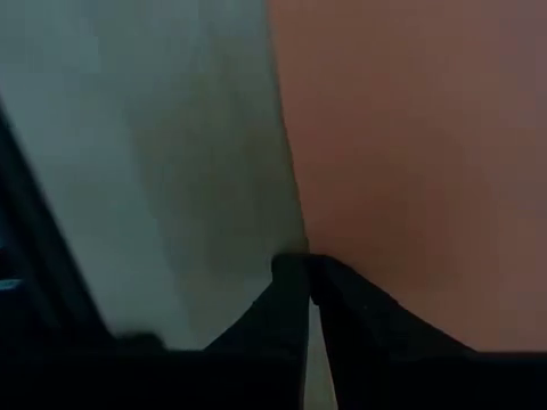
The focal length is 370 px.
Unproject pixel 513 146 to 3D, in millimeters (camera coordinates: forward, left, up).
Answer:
(95, -62, 15)

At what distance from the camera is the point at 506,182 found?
0.323ft

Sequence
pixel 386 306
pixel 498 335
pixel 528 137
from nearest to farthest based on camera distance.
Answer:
pixel 386 306 < pixel 528 137 < pixel 498 335

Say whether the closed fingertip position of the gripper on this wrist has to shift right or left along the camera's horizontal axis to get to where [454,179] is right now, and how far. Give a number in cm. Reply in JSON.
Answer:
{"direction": "right", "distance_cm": 3.6}

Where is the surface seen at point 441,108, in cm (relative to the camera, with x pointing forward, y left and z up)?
(9.2, -4.2, 2.4)

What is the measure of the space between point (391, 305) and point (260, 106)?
0.185 feet

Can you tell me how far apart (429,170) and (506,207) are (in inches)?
1.01

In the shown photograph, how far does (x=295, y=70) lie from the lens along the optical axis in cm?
9.0

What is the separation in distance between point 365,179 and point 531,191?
46 millimetres

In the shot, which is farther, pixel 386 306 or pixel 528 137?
pixel 528 137

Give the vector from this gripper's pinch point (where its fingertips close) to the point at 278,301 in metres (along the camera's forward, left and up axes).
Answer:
(-0.035, 0.012, 0.000)

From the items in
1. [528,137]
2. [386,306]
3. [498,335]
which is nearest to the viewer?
[386,306]

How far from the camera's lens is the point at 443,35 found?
0.084 metres

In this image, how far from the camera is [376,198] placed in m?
0.102

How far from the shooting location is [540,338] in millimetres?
117

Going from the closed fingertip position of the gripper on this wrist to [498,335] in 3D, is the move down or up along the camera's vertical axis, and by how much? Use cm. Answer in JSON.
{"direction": "down", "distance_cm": 2.3}

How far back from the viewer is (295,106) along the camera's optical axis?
0.094 meters

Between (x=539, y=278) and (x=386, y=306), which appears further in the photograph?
(x=539, y=278)

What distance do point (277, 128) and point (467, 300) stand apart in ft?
0.257

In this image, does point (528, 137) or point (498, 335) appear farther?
point (498, 335)

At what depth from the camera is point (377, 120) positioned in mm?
94

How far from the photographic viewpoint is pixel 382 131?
9.5 centimetres

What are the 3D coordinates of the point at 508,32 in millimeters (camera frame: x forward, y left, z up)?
(82, -53, 39)

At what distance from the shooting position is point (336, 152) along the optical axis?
9.8 cm

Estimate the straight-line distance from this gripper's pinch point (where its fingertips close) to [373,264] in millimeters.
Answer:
17

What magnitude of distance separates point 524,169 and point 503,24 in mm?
38
